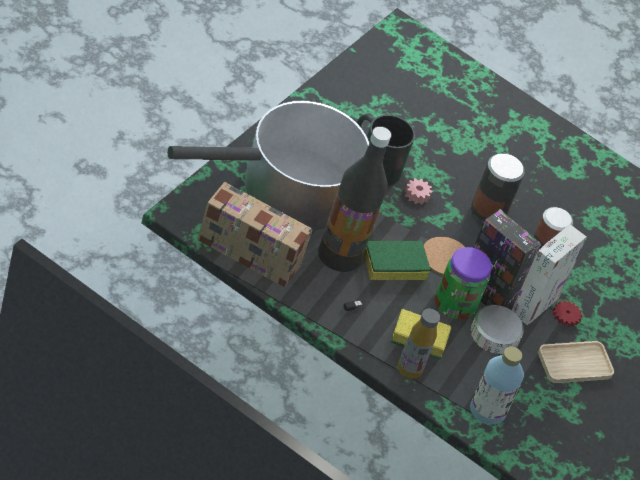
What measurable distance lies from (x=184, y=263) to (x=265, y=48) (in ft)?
2.268

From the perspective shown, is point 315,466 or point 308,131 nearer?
point 315,466

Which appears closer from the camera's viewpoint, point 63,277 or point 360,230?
point 63,277

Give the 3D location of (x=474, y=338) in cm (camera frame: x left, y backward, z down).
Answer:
(-25.9, -398.3, 16.5)

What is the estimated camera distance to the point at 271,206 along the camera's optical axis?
405.2cm

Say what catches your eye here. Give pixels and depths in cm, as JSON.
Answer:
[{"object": "bottle", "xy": [356, 207], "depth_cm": 391.2}]

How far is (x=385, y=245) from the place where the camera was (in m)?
4.053

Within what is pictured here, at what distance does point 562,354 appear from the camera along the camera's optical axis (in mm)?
4011

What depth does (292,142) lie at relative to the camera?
13.728 ft

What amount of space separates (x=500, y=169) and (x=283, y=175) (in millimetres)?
392

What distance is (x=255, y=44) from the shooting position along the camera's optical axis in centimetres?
530.1

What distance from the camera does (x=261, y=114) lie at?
515.7 cm

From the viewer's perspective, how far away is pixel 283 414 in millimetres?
4618

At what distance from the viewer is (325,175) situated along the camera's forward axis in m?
4.167

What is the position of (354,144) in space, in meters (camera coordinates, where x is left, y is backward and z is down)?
(-0.060, -4.129, -0.166)

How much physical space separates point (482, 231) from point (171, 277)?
1001 mm

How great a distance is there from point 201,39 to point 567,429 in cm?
169.7

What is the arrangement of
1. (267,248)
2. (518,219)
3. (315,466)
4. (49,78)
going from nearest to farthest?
(315,466), (267,248), (518,219), (49,78)
